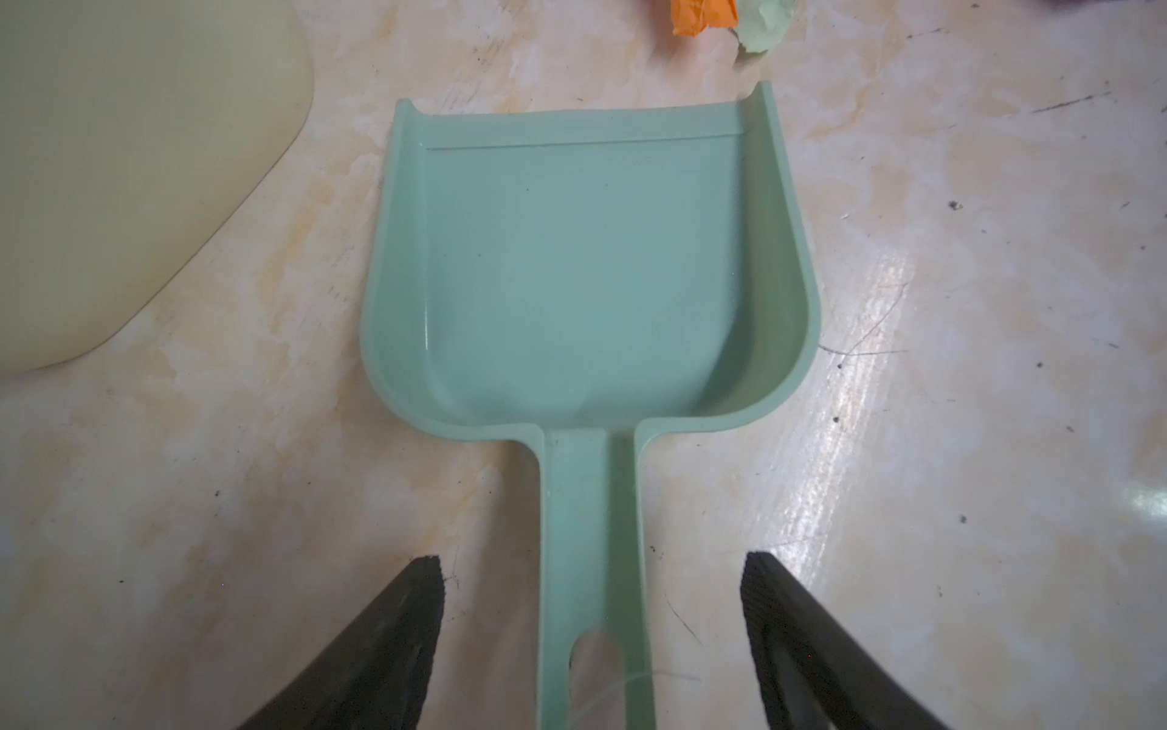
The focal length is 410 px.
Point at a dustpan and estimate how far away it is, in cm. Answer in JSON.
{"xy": [588, 266], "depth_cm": 15.5}
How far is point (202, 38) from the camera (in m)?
0.127
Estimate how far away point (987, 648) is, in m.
0.127
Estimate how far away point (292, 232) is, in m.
0.163
